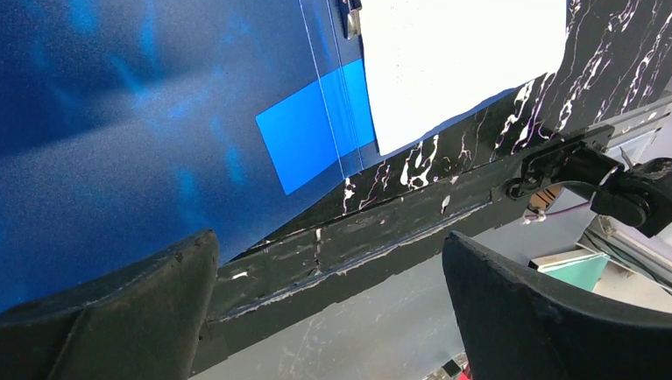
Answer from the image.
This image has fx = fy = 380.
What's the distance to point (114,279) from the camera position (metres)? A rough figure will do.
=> 0.09 meters
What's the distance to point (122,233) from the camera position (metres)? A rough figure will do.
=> 0.24 meters
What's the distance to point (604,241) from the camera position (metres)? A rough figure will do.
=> 0.79 meters
